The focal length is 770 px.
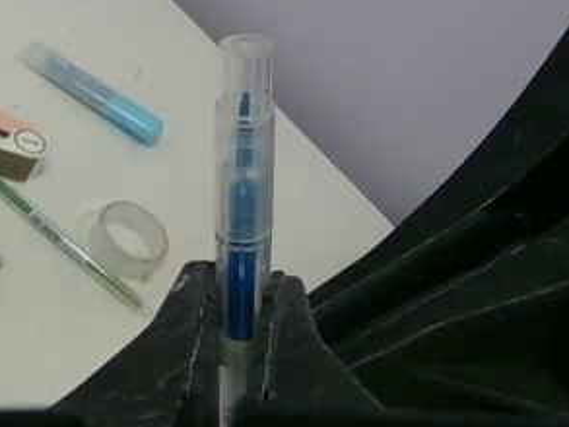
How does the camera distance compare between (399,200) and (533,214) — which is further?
(399,200)

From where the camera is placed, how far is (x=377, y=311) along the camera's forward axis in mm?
165

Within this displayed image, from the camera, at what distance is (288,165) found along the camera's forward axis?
2.258 ft

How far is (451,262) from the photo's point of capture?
169 mm

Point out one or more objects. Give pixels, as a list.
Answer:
- blue pen [245, 150]

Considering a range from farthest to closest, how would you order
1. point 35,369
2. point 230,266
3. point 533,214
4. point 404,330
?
point 35,369, point 533,214, point 404,330, point 230,266

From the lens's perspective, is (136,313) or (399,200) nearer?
(136,313)

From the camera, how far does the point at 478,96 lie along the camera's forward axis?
68.8 cm

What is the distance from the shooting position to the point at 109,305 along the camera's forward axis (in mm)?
485

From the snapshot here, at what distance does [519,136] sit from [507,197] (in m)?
0.016

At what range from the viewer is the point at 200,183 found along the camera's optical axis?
0.606m

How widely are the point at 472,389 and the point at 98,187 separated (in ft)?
1.380

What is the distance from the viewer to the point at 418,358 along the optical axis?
6.06 inches

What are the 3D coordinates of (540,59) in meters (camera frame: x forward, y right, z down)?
(0.650, 0.219, -0.132)

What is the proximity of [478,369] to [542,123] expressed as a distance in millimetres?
58

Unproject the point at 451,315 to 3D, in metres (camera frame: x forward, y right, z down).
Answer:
(0.152, 0.033, 0.020)

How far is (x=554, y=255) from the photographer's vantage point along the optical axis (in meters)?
0.155

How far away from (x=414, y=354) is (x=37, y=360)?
1.086ft
